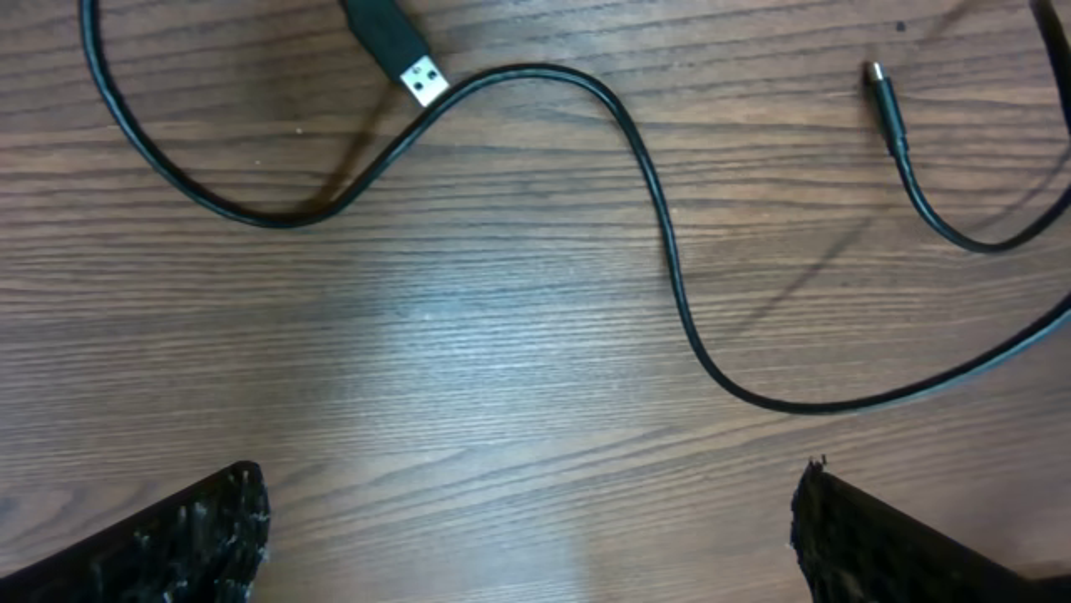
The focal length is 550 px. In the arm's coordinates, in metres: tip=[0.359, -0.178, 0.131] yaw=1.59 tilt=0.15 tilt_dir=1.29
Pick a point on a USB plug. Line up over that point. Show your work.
USB plug: pixel (392, 41)
Where the gripper would land: (487, 221)
Offset right in the picture ≈ -0.029 m
Offset up in the picture ≈ 0.066 m
Picture right, in the arm's axes = (cos(yaw), sin(yaw)) = (cos(1.59), sin(1.59)) = (-0.019, 1.000)
Picture up, in the arm's axes = (-sin(yaw), cos(yaw)) = (-1.000, -0.019)
Move = offset right × picture right + offset up × picture up = -0.029 × (-0.019, 1.000) + 0.066 × (-1.000, -0.019) = (-0.065, -0.030) m
New position = tip + move = (0.359, -0.178) + (-0.065, -0.030) = (0.294, -0.208) m
Length of the move = √((-0.065)² + (-0.030)²) = 0.072 m
Already lined up (within 0.02 m)? 0.072 ≥ 0.02, so no
